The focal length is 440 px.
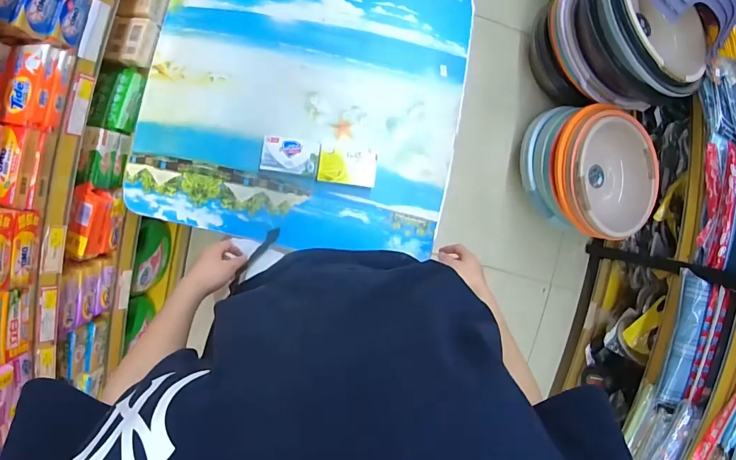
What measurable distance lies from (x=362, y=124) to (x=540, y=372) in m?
1.06

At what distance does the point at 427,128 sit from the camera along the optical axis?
0.78 metres

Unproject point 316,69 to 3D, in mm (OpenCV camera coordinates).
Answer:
(-83, -294, 755)

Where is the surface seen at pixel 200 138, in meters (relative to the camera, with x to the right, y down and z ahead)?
(-0.302, -0.174, 0.746)

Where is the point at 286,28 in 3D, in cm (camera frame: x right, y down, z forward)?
(-13.6, -38.2, 74.7)

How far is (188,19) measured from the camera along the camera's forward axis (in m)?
0.73

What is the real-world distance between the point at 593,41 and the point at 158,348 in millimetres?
1091

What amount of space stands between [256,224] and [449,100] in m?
0.43

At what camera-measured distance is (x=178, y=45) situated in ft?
2.40

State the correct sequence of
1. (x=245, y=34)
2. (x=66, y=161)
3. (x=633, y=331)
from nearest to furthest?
(x=66, y=161), (x=245, y=34), (x=633, y=331)

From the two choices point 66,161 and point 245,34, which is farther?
point 245,34

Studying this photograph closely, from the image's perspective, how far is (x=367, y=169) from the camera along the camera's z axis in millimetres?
751

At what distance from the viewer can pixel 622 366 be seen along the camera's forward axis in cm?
110.9

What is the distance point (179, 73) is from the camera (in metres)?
0.74

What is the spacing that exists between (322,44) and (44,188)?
21.23 inches

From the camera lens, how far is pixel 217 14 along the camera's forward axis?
73.1cm

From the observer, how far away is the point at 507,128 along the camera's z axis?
124.1 cm

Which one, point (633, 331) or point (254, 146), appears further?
point (633, 331)

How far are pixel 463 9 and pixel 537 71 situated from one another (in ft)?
1.79

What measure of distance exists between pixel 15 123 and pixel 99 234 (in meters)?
0.29

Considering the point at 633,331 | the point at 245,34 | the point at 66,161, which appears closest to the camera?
the point at 66,161

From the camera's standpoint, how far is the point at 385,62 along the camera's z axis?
0.77 metres
